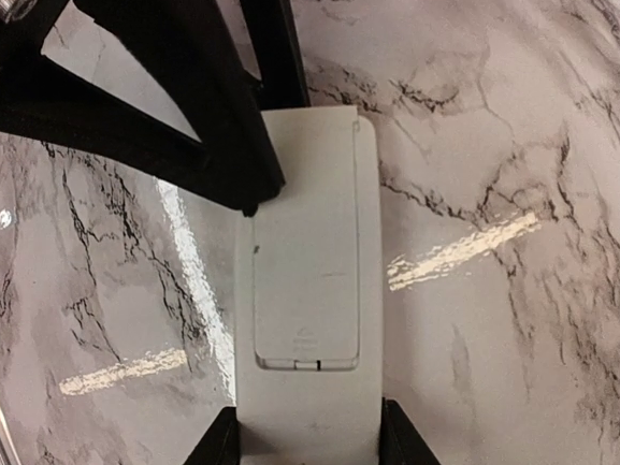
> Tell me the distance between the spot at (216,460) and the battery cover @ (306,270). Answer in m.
0.046
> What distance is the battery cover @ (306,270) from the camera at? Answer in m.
0.083
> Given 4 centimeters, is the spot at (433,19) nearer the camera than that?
No.
